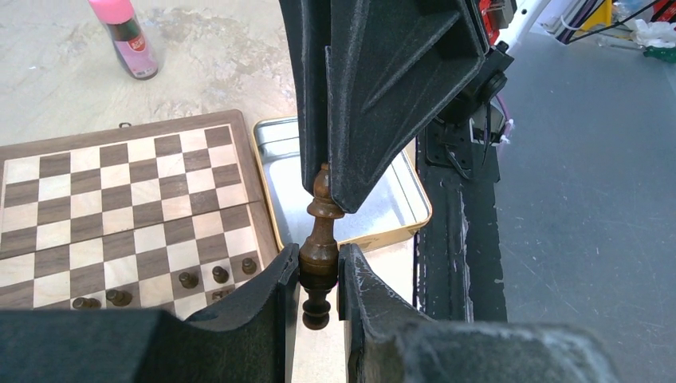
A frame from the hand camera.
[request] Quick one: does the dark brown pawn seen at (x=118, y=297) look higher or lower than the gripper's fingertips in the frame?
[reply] In the frame, the dark brown pawn seen at (x=118, y=297) appears lower than the gripper's fingertips.
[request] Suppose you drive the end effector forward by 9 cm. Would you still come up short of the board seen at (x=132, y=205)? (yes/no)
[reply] yes
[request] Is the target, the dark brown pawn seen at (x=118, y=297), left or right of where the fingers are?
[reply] Left, judging by the image.
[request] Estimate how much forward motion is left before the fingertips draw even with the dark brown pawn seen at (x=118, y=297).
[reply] Something like 6.4 cm.
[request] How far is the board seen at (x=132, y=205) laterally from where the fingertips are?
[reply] 23.0 cm left, more or less.
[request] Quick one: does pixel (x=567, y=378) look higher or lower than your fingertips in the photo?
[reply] In the photo, pixel (x=567, y=378) appears lower than the fingertips.
